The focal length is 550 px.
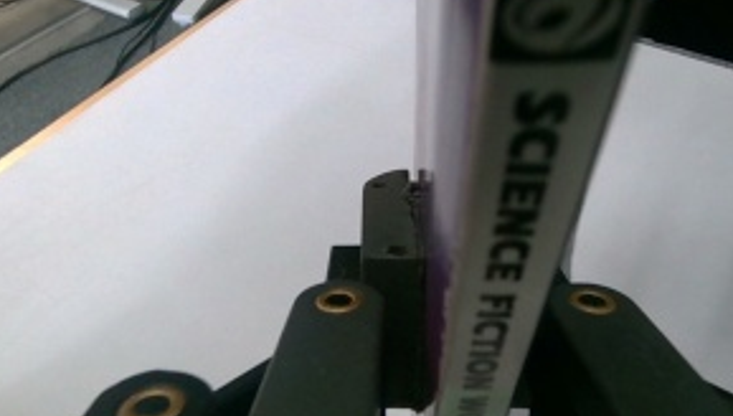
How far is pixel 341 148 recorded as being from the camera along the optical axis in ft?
1.272

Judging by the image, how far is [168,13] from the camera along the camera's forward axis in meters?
1.788

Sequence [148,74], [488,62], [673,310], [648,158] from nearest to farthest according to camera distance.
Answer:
[488,62], [673,310], [648,158], [148,74]

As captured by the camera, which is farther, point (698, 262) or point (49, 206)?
point (49, 206)

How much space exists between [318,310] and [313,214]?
0.905ft

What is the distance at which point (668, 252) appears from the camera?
31.7 centimetres

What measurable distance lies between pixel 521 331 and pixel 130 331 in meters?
0.287

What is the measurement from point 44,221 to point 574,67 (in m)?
0.384

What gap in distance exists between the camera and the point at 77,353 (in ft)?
0.965

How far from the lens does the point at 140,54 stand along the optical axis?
164.6 centimetres

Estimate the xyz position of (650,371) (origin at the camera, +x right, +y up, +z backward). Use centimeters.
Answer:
(3.3, -1.9, -6.1)

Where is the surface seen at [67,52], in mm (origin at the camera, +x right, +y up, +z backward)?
(-878, 458, -1683)

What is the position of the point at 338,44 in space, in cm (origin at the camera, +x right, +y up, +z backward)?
(-2.3, 13.7, -47.0)

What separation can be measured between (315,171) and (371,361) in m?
0.314

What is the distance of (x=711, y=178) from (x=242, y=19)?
40.0 cm

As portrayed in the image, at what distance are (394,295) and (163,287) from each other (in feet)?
0.870

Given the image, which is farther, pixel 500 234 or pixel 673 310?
pixel 673 310

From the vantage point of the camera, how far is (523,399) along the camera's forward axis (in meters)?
0.083

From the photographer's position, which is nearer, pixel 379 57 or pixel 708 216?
pixel 708 216

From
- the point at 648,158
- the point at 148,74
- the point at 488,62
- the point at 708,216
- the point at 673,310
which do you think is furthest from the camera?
the point at 148,74

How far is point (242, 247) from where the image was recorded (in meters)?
0.335

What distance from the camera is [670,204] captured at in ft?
1.118

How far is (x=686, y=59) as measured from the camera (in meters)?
0.432
